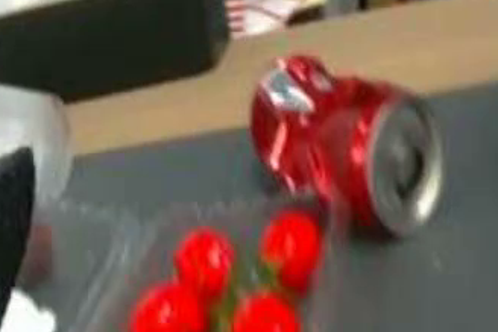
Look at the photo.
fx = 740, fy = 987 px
What's the distance from my viewpoint to the can at pixel column 348, row 138? (in centimeters) Round it.
Answer:
37cm
From end to end, how long is the can at pixel column 348, row 138? (in centimeters) Round it.
Answer:
12cm
